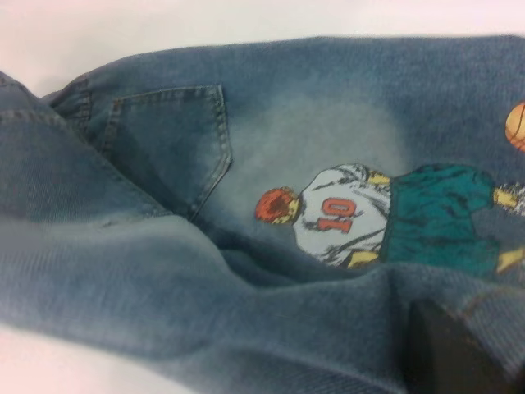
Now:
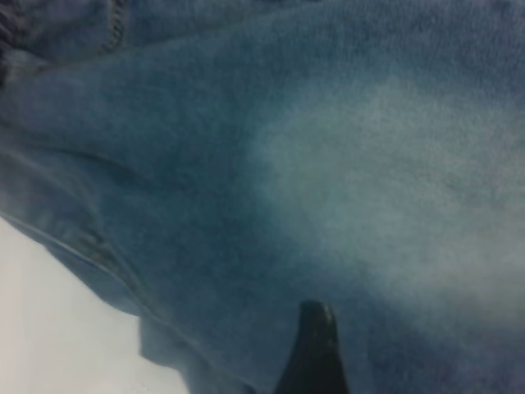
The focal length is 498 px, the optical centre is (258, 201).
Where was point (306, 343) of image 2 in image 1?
on the gripper
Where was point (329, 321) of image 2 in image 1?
on the gripper
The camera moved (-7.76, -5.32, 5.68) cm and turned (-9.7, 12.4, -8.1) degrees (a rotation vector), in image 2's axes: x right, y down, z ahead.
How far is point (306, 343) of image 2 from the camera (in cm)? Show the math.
Match in image 1: it moves with the camera, so can't triangulate
Estimated depth ≈ 10.3 cm
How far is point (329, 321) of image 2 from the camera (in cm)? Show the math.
Match in image 1: it moves with the camera, so can't triangulate
Estimated depth ≈ 11.1 cm
